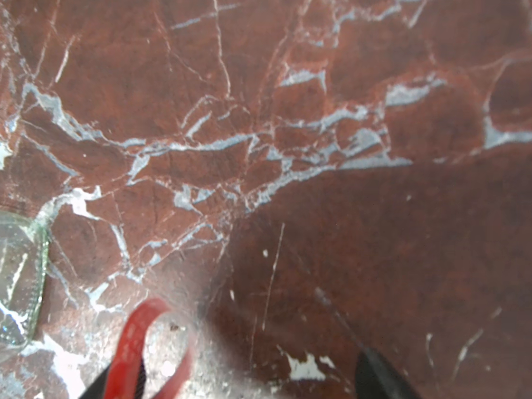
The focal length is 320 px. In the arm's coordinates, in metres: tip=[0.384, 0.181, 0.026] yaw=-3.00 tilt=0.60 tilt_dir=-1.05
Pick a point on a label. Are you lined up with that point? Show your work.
Label: at (127, 360)
Spot straight below the gripper: (261, 337)
Gap right in the picture ≈ -0.029 m
Gap up in the picture ≈ 0.004 m
Picture right, in the arm's axes = (cos(yaw), sin(yaw)) = (cos(-3.00), sin(-3.00)) = (-0.990, -0.141)
Picture up, in the arm's axes = (-sin(yaw), cos(yaw)) = (0.141, -0.990)
Move = gap right × picture right + gap up × picture up = -0.029 × (-0.990, -0.141) + 0.004 × (0.141, -0.990) = (0.029, 0.000) m
New position = tip + move = (0.384, 0.181) + (0.029, 0.000) = (0.413, 0.181) m
Length of the move = √(0.029² + 0.000²) = 0.029 m
Lined up (within 0.02 m)? 0.029 ≥ 0.02, so no
